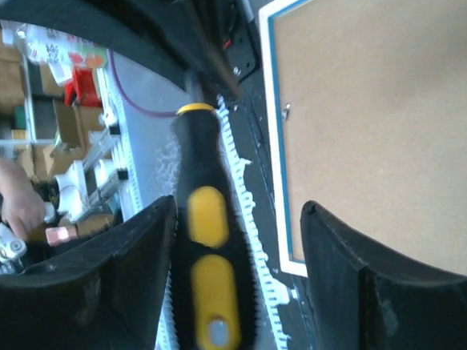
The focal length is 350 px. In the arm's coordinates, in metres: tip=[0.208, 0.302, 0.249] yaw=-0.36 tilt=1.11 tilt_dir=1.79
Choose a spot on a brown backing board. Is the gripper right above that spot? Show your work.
Brown backing board: at (431, 67)
Spot straight below the gripper: (430, 177)
Error right in the picture ≈ 0.000 m
Error up in the picture ≈ 0.097 m
Picture right, in the arm's axes = (cos(yaw), sin(yaw)) = (cos(-0.36), sin(-0.36)) = (0.936, -0.352)
Picture up, in the arm's axes = (-sin(yaw), cos(yaw)) = (0.352, 0.936)
Move = error right · picture right + error up · picture up = 0.000 · (0.936, -0.352) + 0.097 · (0.352, 0.936) = (0.034, 0.091) m
Target = tip + move = (0.208, 0.302) + (0.034, 0.091) = (0.242, 0.393) m
Distance to move = √(0.034² + 0.091²) = 0.097 m
Lined up (within 0.02 m)? 0.097 ≥ 0.02, so no
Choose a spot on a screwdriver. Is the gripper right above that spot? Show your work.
Screwdriver: at (214, 294)
Spot straight below the gripper: (430, 177)
Error right in the picture ≈ 0.021 m, ignoring height (the point only appears left of the landing spot because of the viewpoint)
Error up in the picture ≈ -0.025 m
Picture right, in the arm's axes = (cos(yaw), sin(yaw)) = (cos(-0.36), sin(-0.36)) = (0.936, -0.352)
Picture up, in the arm's axes = (-sin(yaw), cos(yaw)) = (0.352, 0.936)
Move = error right · picture right + error up · picture up = 0.021 · (0.936, -0.352) + (-0.025) · (0.352, 0.936) = (0.011, -0.031) m
Target = tip + move = (0.208, 0.302) + (0.011, -0.031) = (0.219, 0.271) m
Distance to move = √(0.011² + (-0.031)²) = 0.033 m
Lined up (within 0.02 m)? 0.033 ≥ 0.02, so no
